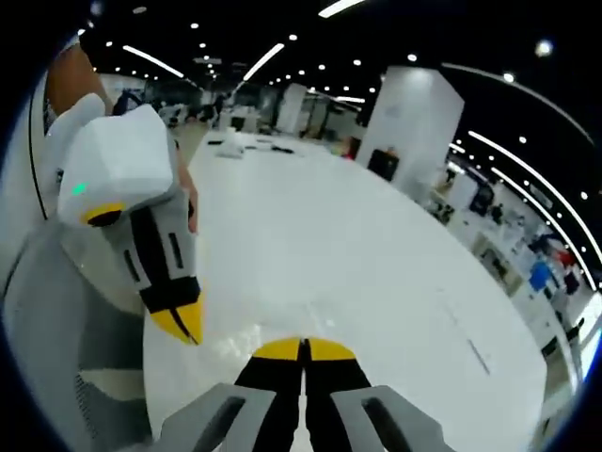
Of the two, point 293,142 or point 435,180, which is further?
point 435,180

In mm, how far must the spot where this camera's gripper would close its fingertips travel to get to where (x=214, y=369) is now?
154

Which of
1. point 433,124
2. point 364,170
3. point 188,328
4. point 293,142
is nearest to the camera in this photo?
point 188,328

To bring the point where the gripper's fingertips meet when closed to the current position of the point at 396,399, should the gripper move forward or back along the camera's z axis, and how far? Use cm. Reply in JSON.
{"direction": "back", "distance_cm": 8.4}

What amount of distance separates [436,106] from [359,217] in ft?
8.702

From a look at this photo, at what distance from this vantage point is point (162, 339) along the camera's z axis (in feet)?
0.584

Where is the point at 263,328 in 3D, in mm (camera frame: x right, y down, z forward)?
(-51, 117, 243)

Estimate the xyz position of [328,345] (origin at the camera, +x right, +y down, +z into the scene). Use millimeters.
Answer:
(14, 56, 95)

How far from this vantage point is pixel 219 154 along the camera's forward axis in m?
0.750

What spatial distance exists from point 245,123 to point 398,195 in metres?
4.050

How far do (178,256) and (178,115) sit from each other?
5.638 meters

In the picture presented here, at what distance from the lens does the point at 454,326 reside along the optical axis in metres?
0.323

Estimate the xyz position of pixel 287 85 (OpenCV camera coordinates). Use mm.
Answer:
(-381, -3962, 3950)

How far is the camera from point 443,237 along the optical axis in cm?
73.7

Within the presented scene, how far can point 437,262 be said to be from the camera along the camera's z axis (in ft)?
1.744

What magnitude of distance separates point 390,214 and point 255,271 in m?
0.608

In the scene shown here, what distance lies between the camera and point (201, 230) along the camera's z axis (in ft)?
1.172

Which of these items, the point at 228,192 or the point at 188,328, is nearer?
the point at 188,328

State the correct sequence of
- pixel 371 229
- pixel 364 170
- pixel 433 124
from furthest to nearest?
1. pixel 433 124
2. pixel 364 170
3. pixel 371 229

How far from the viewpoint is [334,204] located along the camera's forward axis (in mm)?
624

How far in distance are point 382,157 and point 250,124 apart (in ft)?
10.137

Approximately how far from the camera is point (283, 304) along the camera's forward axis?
0.283 metres

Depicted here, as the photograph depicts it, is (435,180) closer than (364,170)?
No

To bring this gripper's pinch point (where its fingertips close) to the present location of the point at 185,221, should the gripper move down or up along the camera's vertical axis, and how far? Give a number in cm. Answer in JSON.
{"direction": "up", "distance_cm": 6.8}

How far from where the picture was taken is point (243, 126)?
3794mm

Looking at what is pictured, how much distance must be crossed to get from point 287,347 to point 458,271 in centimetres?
70.8

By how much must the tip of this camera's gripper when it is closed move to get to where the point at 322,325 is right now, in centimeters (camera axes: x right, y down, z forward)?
(1.8, 6.9, 14.4)
